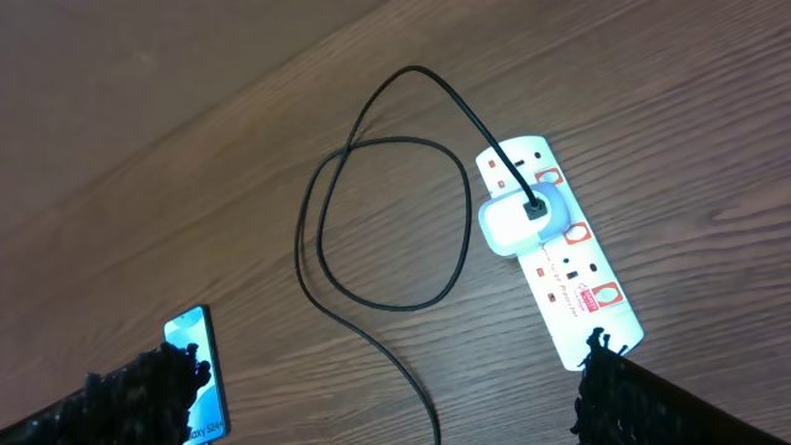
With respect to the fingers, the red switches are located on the right.
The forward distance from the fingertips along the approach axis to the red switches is 0.192 m.
